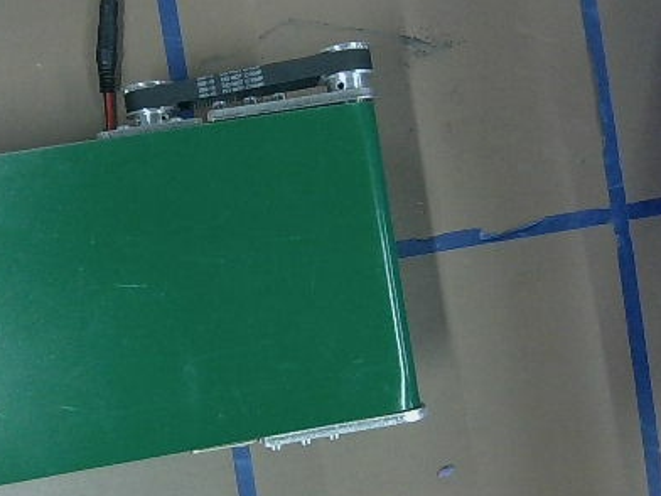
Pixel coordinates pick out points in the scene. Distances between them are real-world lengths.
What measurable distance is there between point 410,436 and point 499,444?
53mm

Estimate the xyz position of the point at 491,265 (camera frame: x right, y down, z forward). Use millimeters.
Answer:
(92, 10, 453)

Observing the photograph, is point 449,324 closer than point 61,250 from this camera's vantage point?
No

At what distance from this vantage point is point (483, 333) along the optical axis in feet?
1.486

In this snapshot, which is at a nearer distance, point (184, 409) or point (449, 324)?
point (184, 409)

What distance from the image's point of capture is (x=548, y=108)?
1.500 ft

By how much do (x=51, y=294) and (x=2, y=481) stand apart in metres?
0.089

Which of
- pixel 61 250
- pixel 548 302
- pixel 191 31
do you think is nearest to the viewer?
pixel 61 250

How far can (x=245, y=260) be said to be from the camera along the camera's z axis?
0.366 metres

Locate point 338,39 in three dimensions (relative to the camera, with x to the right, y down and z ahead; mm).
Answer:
(4, -116, 438)

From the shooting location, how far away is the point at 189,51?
0.426m

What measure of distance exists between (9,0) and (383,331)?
265mm

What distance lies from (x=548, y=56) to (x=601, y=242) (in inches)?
4.38

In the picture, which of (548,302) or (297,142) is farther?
(548,302)

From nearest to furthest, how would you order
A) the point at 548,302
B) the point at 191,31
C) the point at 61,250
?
the point at 61,250 → the point at 191,31 → the point at 548,302

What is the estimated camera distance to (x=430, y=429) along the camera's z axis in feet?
1.473

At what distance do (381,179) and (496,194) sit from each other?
0.103 metres

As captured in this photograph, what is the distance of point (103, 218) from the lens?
0.357m

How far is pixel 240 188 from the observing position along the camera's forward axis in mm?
366

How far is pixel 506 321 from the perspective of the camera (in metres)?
0.455

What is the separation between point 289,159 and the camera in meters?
0.369

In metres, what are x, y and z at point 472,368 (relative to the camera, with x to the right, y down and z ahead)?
(0.082, 0.069, 0.452)

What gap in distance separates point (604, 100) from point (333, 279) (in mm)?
207
